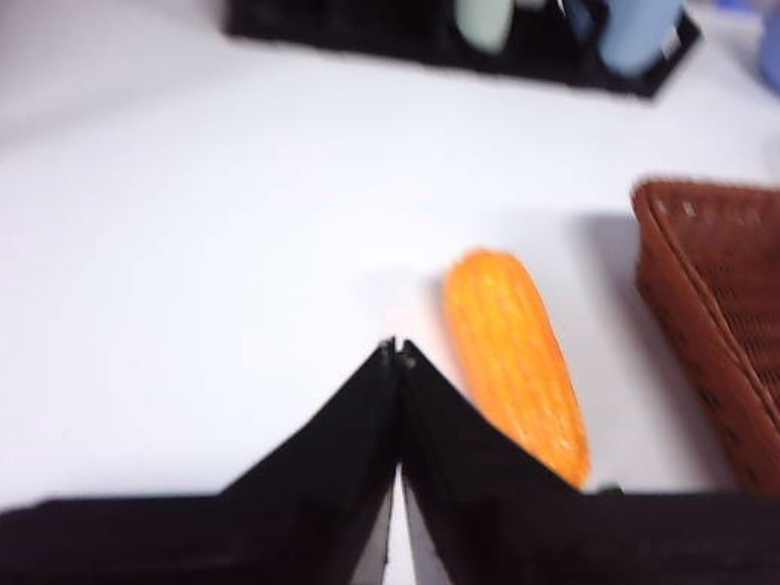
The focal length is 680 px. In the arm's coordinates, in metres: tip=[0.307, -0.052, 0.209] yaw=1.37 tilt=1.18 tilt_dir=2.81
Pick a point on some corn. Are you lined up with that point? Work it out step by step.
Corn: at (513, 362)
Going straight down, the gripper lands: below the picture
Offset right in the picture ≈ 0.104 m
Offset up in the picture ≈ 0.113 m
Picture right, in the arm's axes = (cos(yaw), sin(yaw)) = (cos(1.37), sin(1.37)) = (0.199, 0.980)
Picture up, in the arm's axes = (-sin(yaw), cos(yaw)) = (-0.980, 0.199)
Move = offset right × picture right + offset up × picture up = 0.104 × (0.199, 0.980) + 0.113 × (-0.980, 0.199) = (-0.090, 0.124) m
Target = tip + move = (0.307, -0.052) + (-0.090, 0.124) = (0.217, 0.072) m
Distance to move = √((-0.090)² + 0.124²) = 0.153 m
Lined up (within 0.02 m)? 0.153 ≥ 0.02, so no
